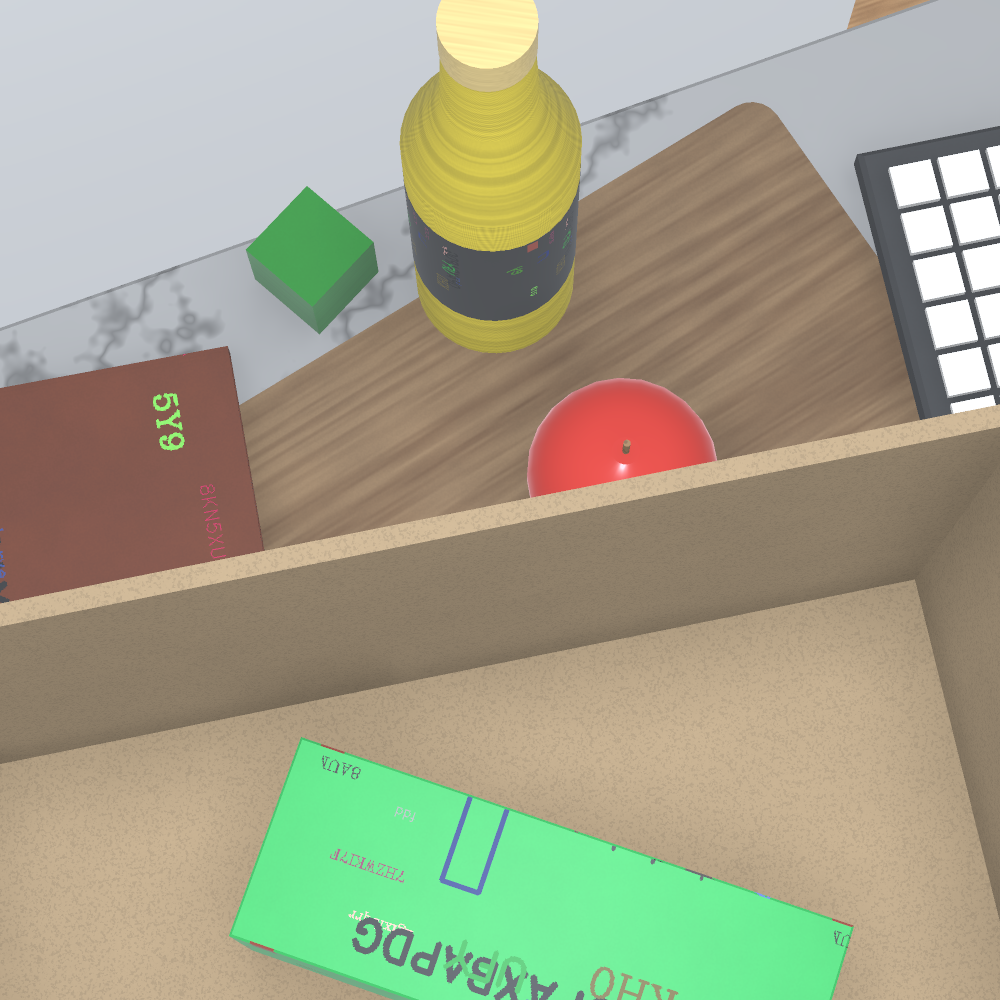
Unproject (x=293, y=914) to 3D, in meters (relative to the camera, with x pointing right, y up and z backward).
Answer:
(-0.068, -0.136, -0.823)

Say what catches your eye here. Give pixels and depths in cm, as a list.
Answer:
- cube (313, 259): 92.3 cm

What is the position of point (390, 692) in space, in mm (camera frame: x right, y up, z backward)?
(-40, -70, -915)

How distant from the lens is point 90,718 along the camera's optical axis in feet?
2.821

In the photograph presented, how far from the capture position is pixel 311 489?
936mm

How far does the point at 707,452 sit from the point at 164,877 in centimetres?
24.7

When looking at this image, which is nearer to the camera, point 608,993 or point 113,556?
point 608,993

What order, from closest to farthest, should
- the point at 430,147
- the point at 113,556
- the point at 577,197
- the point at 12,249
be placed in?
the point at 430,147 < the point at 577,197 < the point at 113,556 < the point at 12,249

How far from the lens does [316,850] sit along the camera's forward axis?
82.7 cm

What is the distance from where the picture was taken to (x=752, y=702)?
2.995ft

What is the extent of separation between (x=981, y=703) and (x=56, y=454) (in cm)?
34.9

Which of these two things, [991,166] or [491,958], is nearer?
[491,958]

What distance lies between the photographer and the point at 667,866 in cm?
82.5

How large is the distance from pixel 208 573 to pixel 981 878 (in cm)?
33.9

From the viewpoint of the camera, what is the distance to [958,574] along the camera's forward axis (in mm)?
848

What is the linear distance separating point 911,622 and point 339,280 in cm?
24.5

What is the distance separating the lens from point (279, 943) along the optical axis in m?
0.820

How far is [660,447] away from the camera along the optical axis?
0.875 meters
